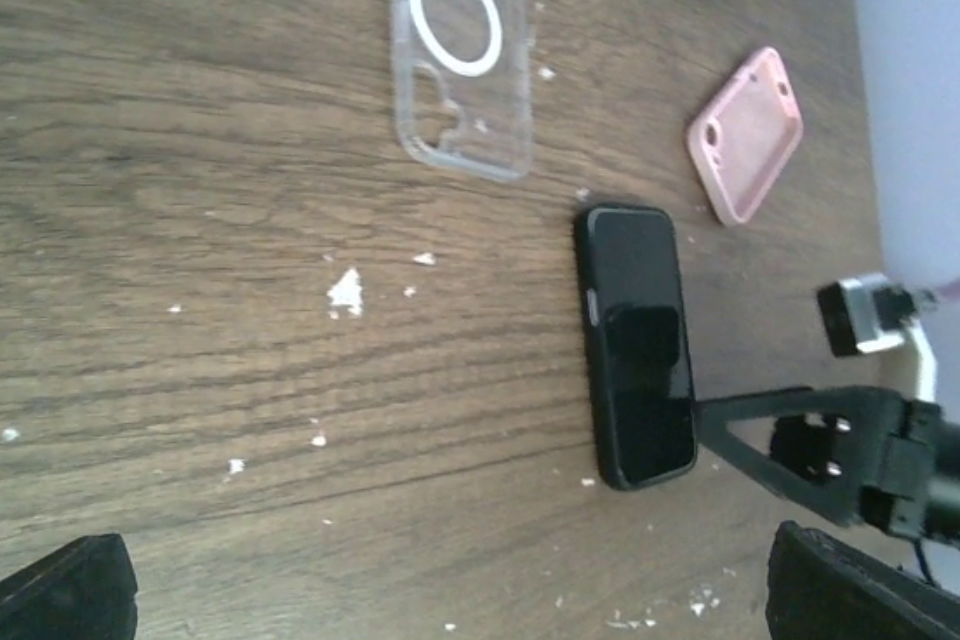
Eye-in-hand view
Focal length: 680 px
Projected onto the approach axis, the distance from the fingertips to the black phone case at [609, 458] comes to 22 centimeters.
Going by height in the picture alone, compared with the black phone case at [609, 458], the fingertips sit lower.
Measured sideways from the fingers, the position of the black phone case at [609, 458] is 8 centimeters to the right.
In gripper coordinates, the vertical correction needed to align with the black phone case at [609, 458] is 14 centimeters down.
